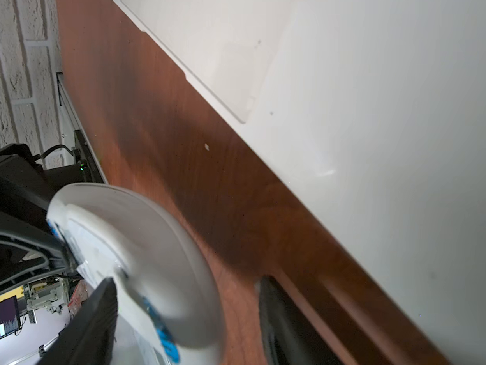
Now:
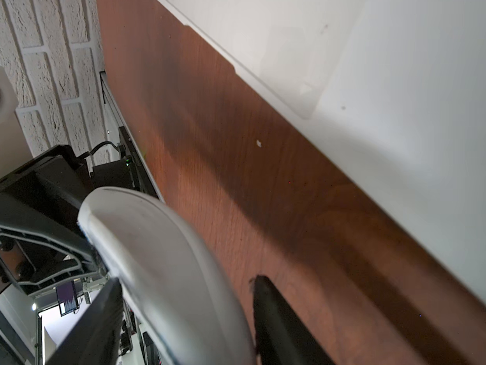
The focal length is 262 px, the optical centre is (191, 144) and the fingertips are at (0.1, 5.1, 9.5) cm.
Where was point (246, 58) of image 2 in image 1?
[196, 67]
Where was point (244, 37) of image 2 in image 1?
[194, 47]
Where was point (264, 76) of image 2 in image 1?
[210, 84]
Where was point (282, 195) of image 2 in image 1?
[225, 196]
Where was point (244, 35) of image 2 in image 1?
[194, 45]
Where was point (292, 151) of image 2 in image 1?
[235, 153]
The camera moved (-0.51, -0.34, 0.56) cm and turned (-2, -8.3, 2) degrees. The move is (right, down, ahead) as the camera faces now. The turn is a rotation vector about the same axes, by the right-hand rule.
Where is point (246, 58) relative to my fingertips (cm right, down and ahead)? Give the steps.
Same point in image 1: (196, 67)
Lens distortion: small
Corrected for the turn = (196, 67) rotated by (2, 8.3, -2) degrees = (232, 55)
Shift in x = 232 − 246 = -14 px
Pixels from centre = 232 − 191 = 41 px
Depth = (focal length × move right − pixels from centre × move ahead) / shift = (262 × (-0.51) − 41 × 0.56) / (-14) = (-133.62 − 22.96) / (-14) = -156.58 / (-14) = 11.2 cm
Right of the camera ≈ 2.4 cm
Down from the camera ≈ -3.4 cm
Offset = (right, down, depth) − fingertips = (2.4, -3.4, 11.2) − (0.1, 5.1, 9.5) = (2.3, -8.5, 1.7) cm
If I closed now, would that point be between the fingertips? no
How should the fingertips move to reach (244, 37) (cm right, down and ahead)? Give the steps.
Same point in image 1: (194, 47)
Lens distortion: small
Corrected for the turn = (194, 47) rotated by (2, 8.3, -2) degrees = (229, 35)
Shift in x = 229 − 244 = -15 px
Pixels from centre = 229 − 191 = 38 px
Depth = (focal length × move right − pixels from centre × move ahead) / shift = (262 × (-0.51) − 38 × 0.56) / (-15) = (-133.62 − 21.28) / (-15) = -154.9 / (-15) = 10.3 cm
Right of the camera ≈ 2.1 cm
Down from the camera ≈ -3.9 cm
Offset = (right, down, depth) − fingertips = (2.1, -3.9, 10.3) − (0.1, 5.1, 9.5) = (2.0, -9.0, 0.8) cm
If I closed now, would that point be between the fingertips? no
